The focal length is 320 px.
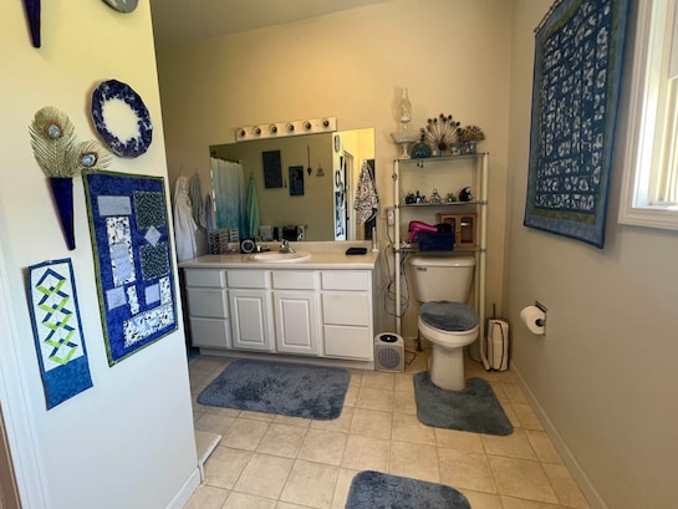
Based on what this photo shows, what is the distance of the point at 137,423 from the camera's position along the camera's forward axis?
112cm

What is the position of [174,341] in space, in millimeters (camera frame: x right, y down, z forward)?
(-712, 374, 1323)

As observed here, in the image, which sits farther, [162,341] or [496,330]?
[496,330]

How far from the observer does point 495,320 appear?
2.46 metres

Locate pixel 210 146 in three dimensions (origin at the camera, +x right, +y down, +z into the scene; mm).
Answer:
(-1209, -1013, 2853)

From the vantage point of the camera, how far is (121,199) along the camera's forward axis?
1.04m

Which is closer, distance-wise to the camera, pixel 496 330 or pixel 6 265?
pixel 6 265

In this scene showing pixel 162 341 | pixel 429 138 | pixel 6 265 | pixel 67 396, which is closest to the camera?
pixel 6 265

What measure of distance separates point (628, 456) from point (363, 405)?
1243 mm

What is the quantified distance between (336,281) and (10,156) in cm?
181

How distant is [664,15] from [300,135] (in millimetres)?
2145

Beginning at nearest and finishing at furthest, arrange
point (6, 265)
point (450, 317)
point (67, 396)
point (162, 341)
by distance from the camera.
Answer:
point (6, 265), point (67, 396), point (162, 341), point (450, 317)

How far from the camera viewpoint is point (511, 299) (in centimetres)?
241

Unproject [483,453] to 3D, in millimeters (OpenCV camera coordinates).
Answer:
(715, 999, 1667)

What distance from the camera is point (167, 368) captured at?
50.2 inches

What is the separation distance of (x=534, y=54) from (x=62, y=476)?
284 cm

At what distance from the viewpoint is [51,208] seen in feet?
2.73

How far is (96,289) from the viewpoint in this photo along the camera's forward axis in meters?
0.96

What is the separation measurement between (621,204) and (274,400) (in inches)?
80.7

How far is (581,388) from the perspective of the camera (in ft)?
4.90

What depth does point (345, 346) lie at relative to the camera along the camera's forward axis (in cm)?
238

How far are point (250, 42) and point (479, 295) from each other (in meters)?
2.80

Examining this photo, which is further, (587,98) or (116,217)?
(587,98)
